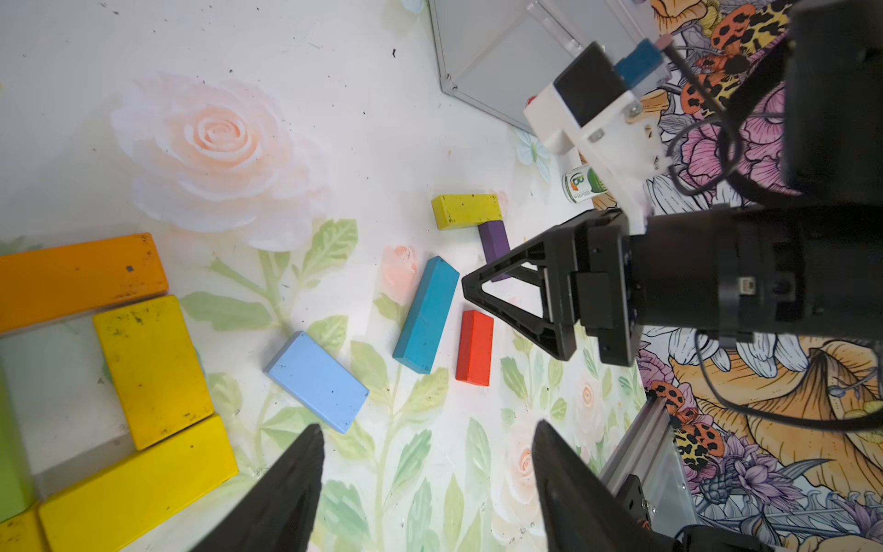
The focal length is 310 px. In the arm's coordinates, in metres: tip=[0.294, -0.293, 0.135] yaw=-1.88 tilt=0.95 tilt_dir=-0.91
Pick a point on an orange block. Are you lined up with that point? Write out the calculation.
Orange block: at (76, 279)
Spot straight below the gripper: (309, 403)
Gap right in the picture ≈ -0.105 m
Gap up in the picture ≈ 0.055 m
Picture right, in the arm's axes = (cos(yaw), sin(yaw)) = (cos(-1.88), sin(-1.88)) = (-0.304, -0.953)
Picture up, in the arm's axes = (-sin(yaw), cos(yaw)) = (0.953, -0.304)
Move = gap right × picture right + gap up × picture up = -0.105 × (-0.304, -0.953) + 0.055 × (0.953, -0.304) = (0.084, 0.083) m
Target = tip + move = (0.294, -0.293) + (0.084, 0.083) = (0.378, -0.210) m
Distance to move = √(0.084² + 0.083²) = 0.118 m
Lined up (within 0.02 m)? 0.118 ≥ 0.02, so no
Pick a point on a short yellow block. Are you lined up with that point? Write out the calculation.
Short yellow block: at (153, 370)
Spot straight below the gripper: (309, 403)
Gap right in the picture ≈ -0.073 m
Gap up in the picture ≈ 0.019 m
Picture right, in the arm's axes = (cos(yaw), sin(yaw)) = (cos(-1.88), sin(-1.88)) = (-0.304, -0.953)
Picture up, in the arm's axes = (-sin(yaw), cos(yaw)) = (0.953, -0.304)
Move = gap right × picture right + gap up × picture up = -0.073 × (-0.304, -0.953) + 0.019 × (0.953, -0.304) = (0.040, 0.064) m
Target = tip + move = (0.294, -0.293) + (0.040, 0.064) = (0.334, -0.229) m
Distance to move = √(0.040² + 0.064²) = 0.075 m
Lined up (within 0.02 m)? 0.075 ≥ 0.02, so no
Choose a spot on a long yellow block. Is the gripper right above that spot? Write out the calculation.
Long yellow block: at (139, 482)
Spot straight below the gripper: (309, 403)
Gap right in the picture ≈ -0.070 m
Gap up in the picture ≈ -0.024 m
Picture right, in the arm's axes = (cos(yaw), sin(yaw)) = (cos(-1.88), sin(-1.88)) = (-0.304, -0.953)
Picture up, in the arm's axes = (-sin(yaw), cos(yaw)) = (0.953, -0.304)
Move = gap right × picture right + gap up × picture up = -0.070 × (-0.304, -0.953) + (-0.024) × (0.953, -0.304) = (-0.002, 0.074) m
Target = tip + move = (0.294, -0.293) + (-0.002, 0.074) = (0.292, -0.219) m
Distance to move = √((-0.002)² + 0.074²) = 0.074 m
Lined up (within 0.02 m)? 0.074 ≥ 0.02, so no
